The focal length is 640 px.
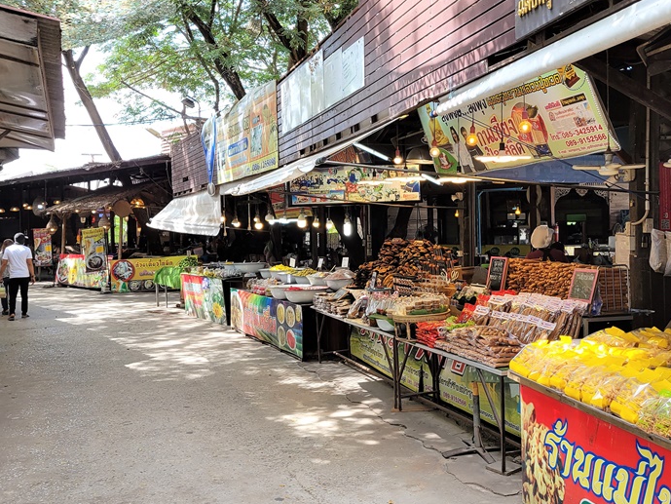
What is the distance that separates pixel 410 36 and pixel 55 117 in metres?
4.39

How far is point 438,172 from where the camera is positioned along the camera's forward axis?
8.02 m

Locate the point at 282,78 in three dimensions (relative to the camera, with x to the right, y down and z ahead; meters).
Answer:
(-1.05, -3.50, 12.83)

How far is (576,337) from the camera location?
5987 millimetres

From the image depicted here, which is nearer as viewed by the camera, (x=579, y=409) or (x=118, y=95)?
(x=579, y=409)

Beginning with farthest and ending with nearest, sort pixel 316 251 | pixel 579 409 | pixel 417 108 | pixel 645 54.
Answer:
pixel 316 251 → pixel 417 108 → pixel 645 54 → pixel 579 409

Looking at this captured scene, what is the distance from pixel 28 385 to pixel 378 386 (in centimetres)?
487

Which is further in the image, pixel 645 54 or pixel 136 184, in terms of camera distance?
pixel 136 184

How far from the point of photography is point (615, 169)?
245 inches

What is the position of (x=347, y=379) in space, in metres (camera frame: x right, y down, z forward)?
(0.17, 1.79, 9.05)

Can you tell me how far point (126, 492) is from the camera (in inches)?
203

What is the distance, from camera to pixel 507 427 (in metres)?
5.90

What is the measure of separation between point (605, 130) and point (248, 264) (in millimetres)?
11376

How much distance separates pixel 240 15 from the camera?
18.9 meters

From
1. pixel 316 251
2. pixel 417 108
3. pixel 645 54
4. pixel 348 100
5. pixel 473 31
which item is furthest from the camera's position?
pixel 316 251

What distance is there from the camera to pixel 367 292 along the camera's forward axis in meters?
9.11

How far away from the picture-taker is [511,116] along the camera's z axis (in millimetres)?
6445

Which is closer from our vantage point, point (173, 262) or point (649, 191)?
point (649, 191)

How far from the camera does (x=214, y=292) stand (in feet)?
50.3

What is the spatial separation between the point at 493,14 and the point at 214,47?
1358 centimetres

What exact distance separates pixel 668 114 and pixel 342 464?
13.3ft

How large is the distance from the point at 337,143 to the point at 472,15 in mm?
4070

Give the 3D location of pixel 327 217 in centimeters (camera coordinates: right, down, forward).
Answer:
(-20, -92, 1713)
